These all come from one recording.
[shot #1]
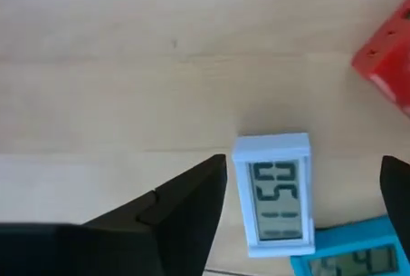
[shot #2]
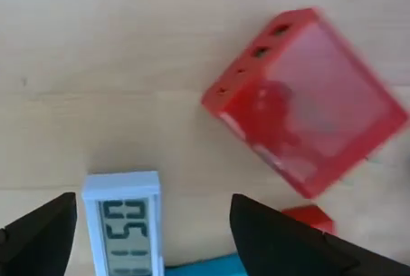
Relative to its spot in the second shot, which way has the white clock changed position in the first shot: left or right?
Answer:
right
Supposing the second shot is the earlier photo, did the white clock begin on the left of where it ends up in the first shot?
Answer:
yes
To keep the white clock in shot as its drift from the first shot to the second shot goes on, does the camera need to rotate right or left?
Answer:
left
